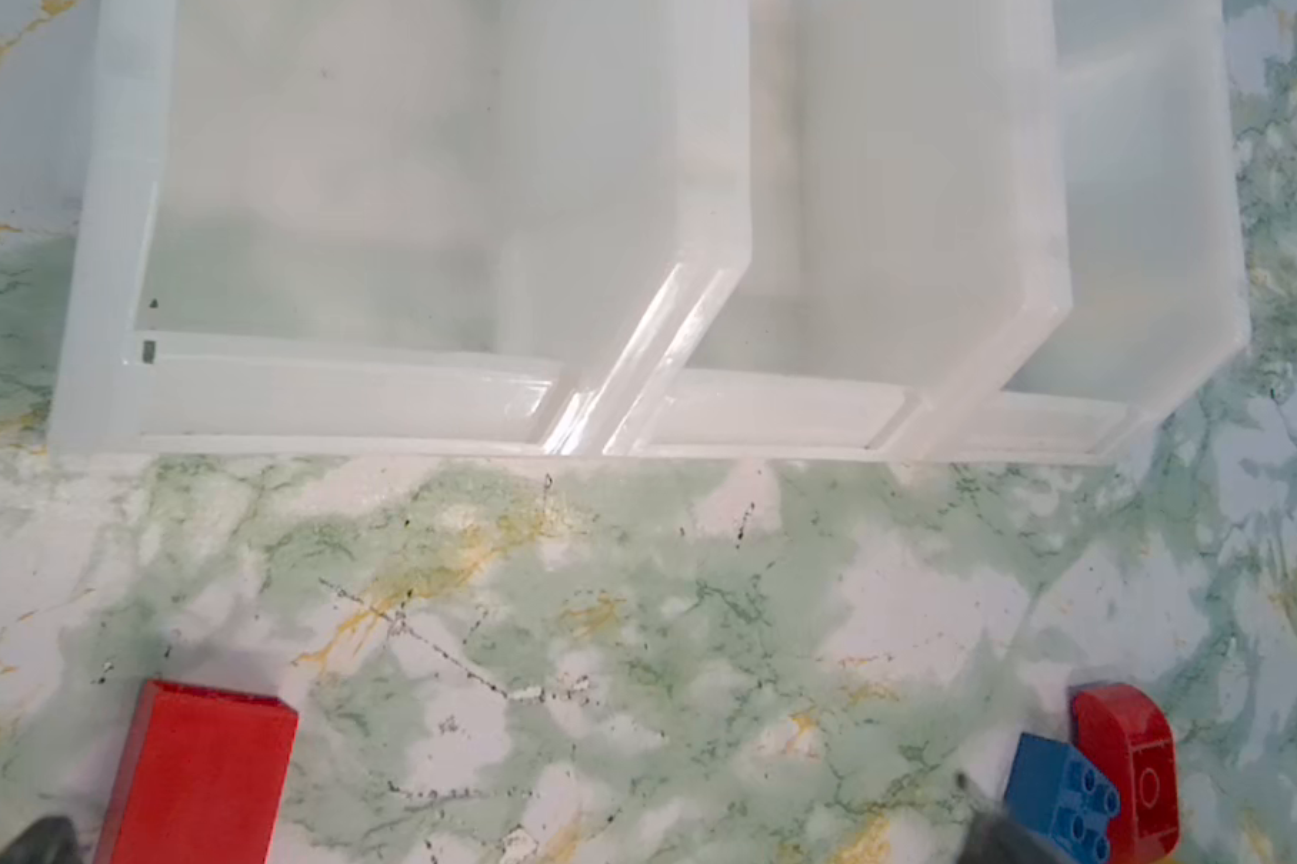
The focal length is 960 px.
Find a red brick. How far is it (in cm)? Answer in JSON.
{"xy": [196, 801], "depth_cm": 19.8}
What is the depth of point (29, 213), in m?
0.208
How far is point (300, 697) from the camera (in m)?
0.227
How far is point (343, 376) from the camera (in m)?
0.195
